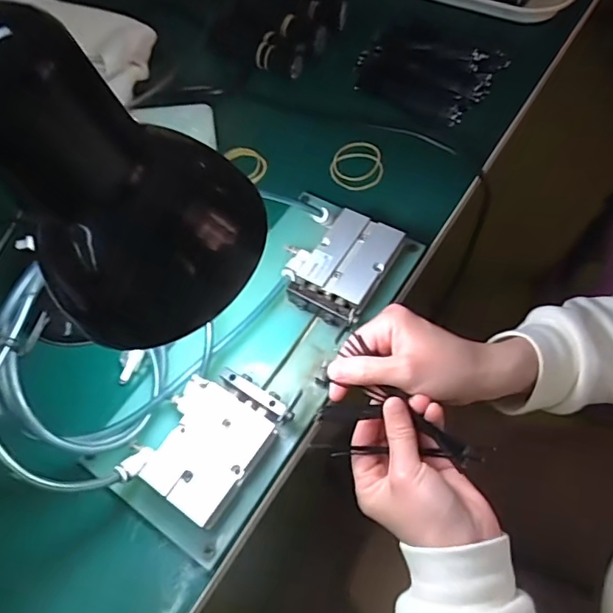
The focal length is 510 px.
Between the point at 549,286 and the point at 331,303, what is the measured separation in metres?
0.810

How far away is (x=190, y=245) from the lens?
0.233 metres

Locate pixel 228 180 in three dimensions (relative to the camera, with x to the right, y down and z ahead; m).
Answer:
(-0.038, -0.061, 0.245)

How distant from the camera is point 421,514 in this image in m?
0.309

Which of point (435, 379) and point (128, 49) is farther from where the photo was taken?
point (128, 49)

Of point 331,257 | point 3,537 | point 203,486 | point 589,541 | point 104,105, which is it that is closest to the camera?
point 104,105

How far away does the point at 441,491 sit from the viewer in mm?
320

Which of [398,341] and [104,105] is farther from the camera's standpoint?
[398,341]

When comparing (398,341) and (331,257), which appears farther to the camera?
(331,257)

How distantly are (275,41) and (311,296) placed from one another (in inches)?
12.47

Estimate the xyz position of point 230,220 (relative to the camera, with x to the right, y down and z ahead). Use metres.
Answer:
(-0.037, -0.042, 0.245)

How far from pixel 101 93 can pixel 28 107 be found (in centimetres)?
3.0

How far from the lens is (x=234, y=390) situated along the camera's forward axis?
0.345 m

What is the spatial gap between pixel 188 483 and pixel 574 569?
1.404 ft

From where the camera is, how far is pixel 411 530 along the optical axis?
31.4cm

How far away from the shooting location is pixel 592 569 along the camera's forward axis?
0.515 meters

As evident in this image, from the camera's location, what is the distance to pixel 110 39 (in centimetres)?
51.8

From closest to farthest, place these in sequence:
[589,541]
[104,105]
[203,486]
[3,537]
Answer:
[104,105] < [203,486] < [3,537] < [589,541]

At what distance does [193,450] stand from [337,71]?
40.4 cm

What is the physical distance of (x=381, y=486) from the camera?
0.339m

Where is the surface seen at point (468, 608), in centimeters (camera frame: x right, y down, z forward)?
(9.1, 17.1, 29.2)

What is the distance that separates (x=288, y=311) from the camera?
0.393m
